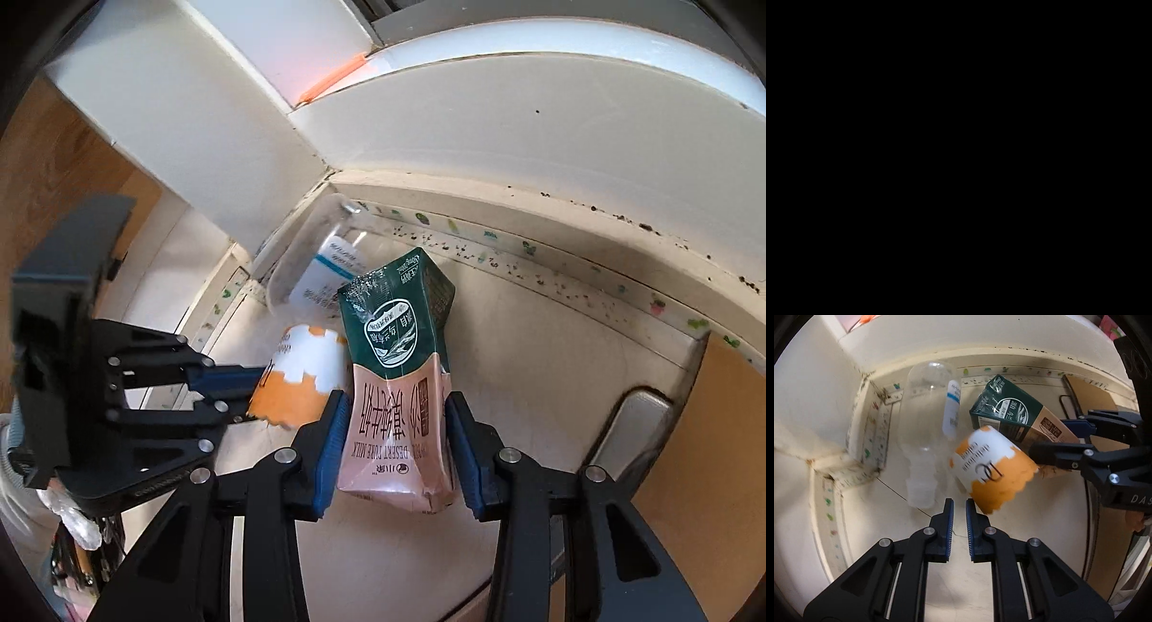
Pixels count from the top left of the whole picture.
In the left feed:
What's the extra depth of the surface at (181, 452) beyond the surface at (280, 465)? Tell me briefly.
Depth difference is 4.0 centimeters.
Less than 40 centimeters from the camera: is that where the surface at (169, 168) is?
yes
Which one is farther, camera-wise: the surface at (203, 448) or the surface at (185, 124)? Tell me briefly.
The surface at (185, 124) lies farther out.
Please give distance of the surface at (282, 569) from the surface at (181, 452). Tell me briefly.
Approximately 11.2 centimeters.
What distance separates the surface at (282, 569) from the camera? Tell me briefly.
4.1 centimeters or so.
